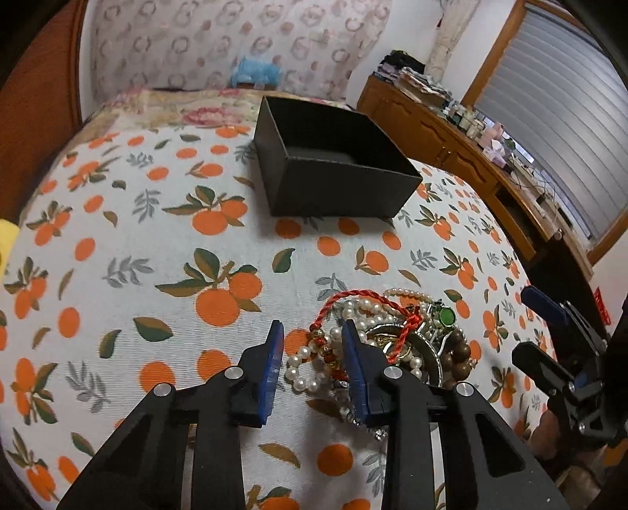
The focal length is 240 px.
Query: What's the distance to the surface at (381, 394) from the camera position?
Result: Approximately 6.8 cm.
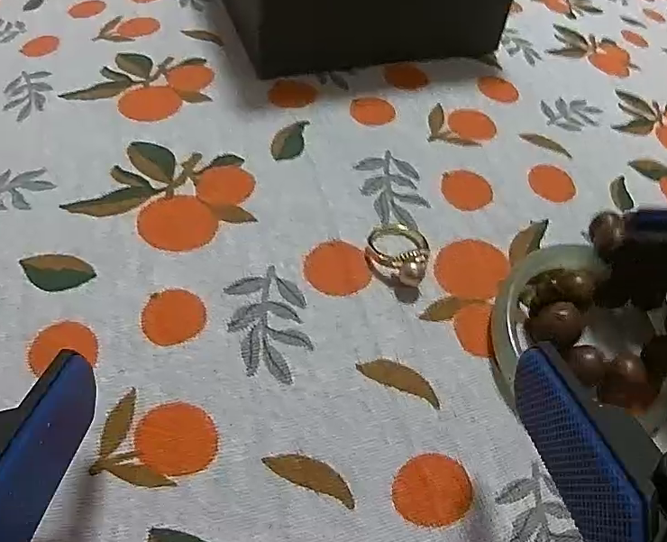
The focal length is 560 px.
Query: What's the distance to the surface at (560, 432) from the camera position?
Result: Approximately 9.7 cm.
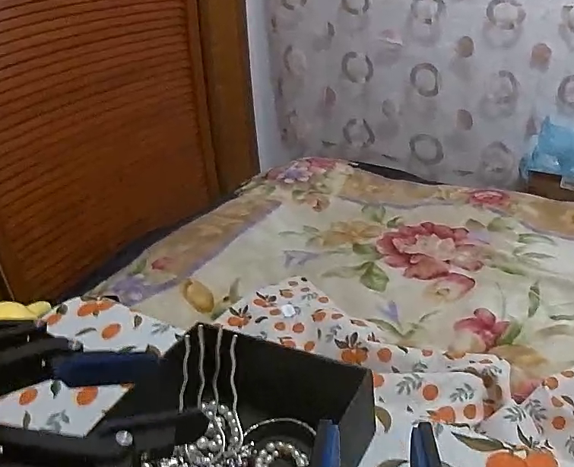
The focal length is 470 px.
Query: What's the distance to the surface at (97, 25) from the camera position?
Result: Approximately 98.2 cm.
